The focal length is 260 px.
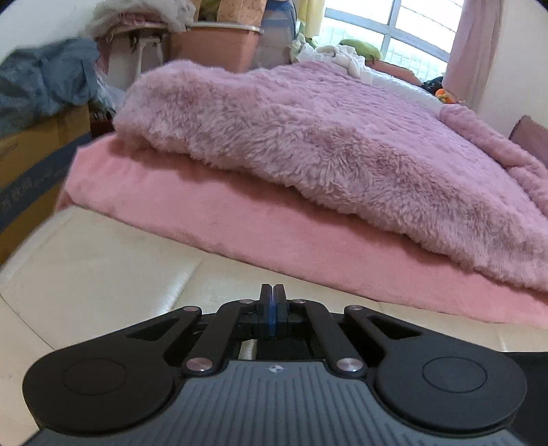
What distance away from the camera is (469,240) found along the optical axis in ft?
0.803

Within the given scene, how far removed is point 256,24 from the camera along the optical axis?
3.862 ft

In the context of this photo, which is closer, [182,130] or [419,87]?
[182,130]

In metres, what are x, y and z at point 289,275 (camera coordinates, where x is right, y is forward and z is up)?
(0.013, 0.240, -0.043)

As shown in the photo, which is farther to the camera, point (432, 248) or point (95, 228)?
point (432, 248)

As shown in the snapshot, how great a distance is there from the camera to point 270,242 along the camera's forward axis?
24.7 centimetres

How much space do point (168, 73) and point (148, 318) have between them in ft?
0.851

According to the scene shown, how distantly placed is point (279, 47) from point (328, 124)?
1.685m

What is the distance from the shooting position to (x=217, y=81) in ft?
0.769

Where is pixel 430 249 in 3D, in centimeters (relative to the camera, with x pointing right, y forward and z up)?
(18.1, 26.0, -2.2)

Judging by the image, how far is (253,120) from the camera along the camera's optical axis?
0.763 feet

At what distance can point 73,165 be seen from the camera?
10.36 inches

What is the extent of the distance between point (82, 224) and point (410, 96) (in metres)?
1.998

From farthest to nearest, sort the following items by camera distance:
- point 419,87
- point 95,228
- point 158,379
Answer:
point 419,87, point 95,228, point 158,379

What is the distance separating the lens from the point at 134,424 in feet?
0.118

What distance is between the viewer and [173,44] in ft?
3.808

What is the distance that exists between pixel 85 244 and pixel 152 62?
1.503 m
